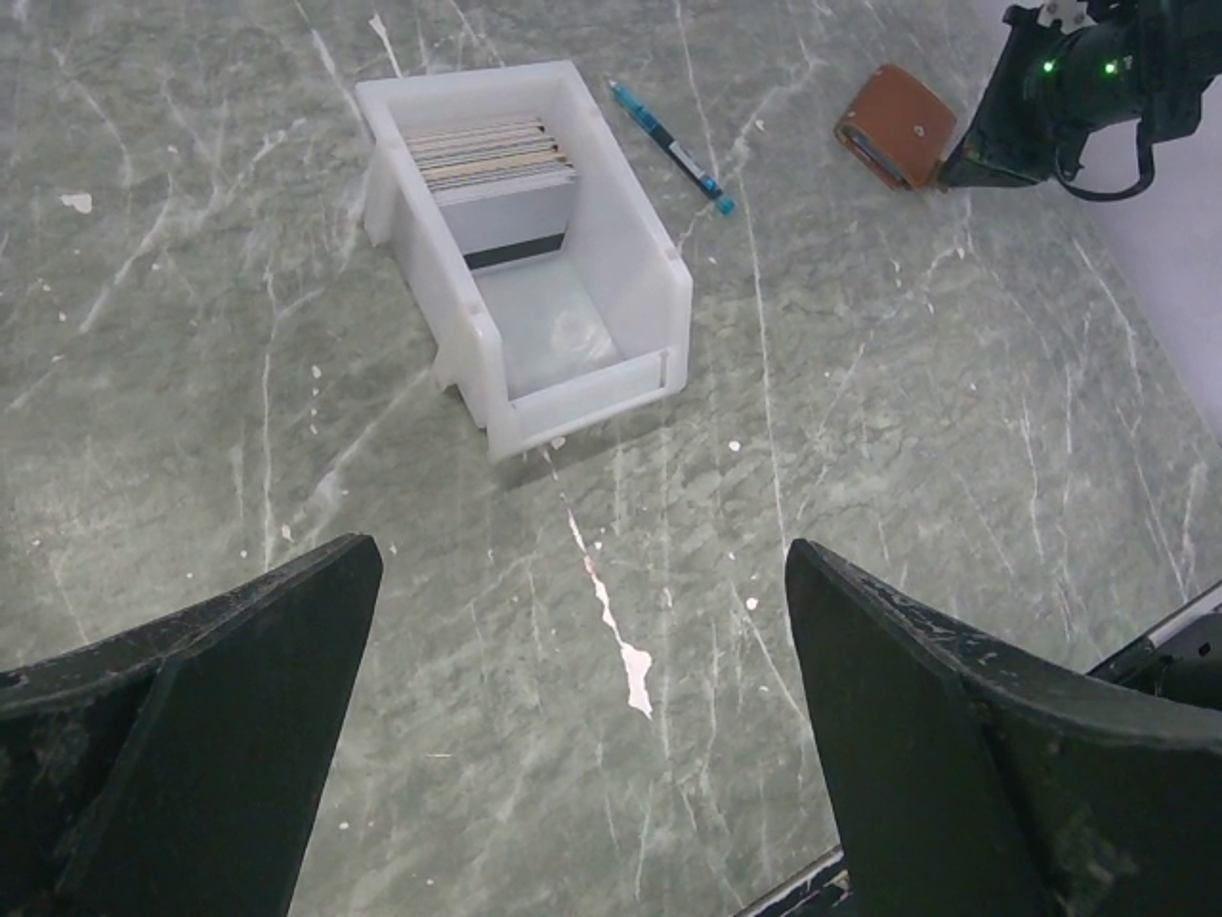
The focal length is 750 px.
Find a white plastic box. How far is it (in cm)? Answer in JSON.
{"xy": [558, 342], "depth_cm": 42.9}
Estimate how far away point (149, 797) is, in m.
0.077
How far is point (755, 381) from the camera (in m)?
0.476
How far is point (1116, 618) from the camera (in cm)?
53.2
